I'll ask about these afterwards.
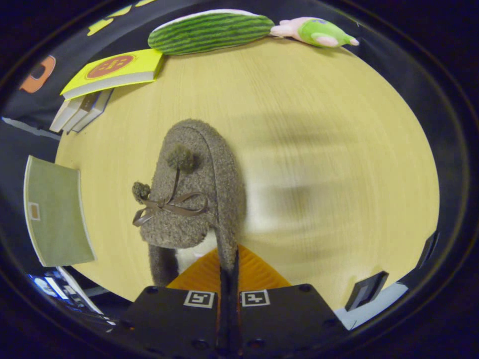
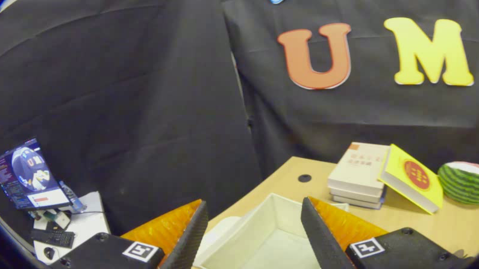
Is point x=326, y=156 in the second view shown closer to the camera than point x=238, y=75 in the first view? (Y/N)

N

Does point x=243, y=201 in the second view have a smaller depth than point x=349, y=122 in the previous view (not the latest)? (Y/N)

N

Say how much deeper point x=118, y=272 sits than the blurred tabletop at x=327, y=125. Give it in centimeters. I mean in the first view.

~3.4cm

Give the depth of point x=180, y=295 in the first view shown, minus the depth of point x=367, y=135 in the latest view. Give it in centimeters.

-64.2cm

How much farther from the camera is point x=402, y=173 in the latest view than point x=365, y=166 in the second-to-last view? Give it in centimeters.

23.6cm

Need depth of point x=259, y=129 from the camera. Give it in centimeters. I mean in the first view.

~19.0cm

